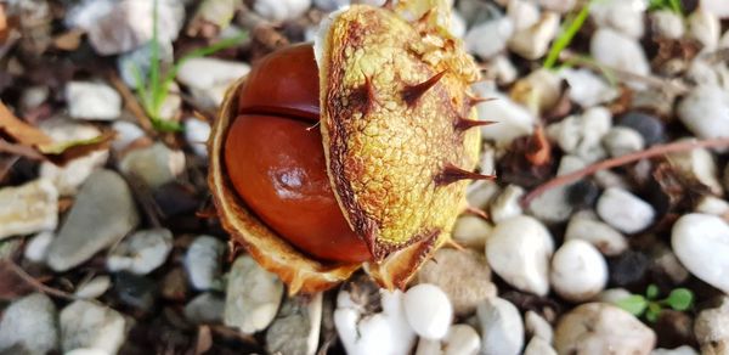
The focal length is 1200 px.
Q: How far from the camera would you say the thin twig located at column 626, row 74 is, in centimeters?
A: 27.0
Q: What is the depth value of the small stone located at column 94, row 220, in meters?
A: 0.237
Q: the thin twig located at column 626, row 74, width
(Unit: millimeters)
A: 2
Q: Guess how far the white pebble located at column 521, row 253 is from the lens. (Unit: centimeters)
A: 23.7
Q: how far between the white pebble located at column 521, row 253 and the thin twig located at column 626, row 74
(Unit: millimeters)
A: 57
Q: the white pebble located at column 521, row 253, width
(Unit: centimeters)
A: 1.3
